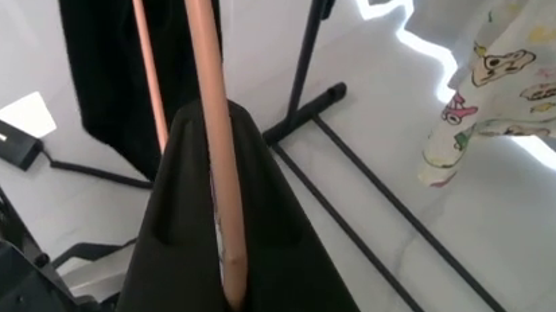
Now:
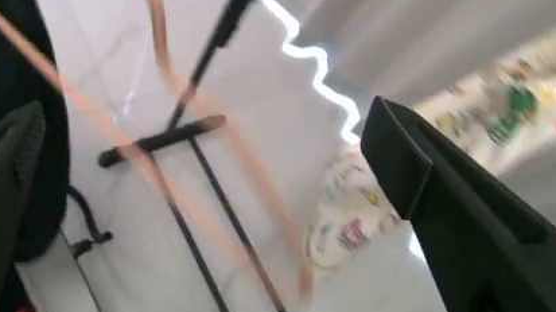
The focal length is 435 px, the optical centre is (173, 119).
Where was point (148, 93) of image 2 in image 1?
[257, 83]
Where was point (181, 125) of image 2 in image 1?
[301, 106]
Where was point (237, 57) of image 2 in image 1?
[340, 16]
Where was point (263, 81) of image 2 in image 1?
[377, 33]
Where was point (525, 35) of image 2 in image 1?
out of view
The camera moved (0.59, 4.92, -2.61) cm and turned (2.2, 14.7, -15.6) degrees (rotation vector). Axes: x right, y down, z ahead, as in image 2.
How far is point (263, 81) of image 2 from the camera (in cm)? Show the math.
Same point in image 1: (377, 33)
Lens distortion: small
Corrected for the turn = (377, 33) rotated by (-2.2, -14.7, 15.6) degrees = (265, 95)
Shift in y = 95 − 81 = 14 px
Pixels from centre = 95 − 119 = -24 px
Depth = (focal length × move down − pixels from centre × move ahead) / shift = (435 × 4.92 − (-24) × (-2.61)) / 14 = (2140.2 − 62.64) / 14 = 2077.56 / 14 = 148.4 cm
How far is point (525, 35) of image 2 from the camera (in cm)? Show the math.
Same point in image 1: out of view, so can't triangulate
Depth ≈ 87.8 cm
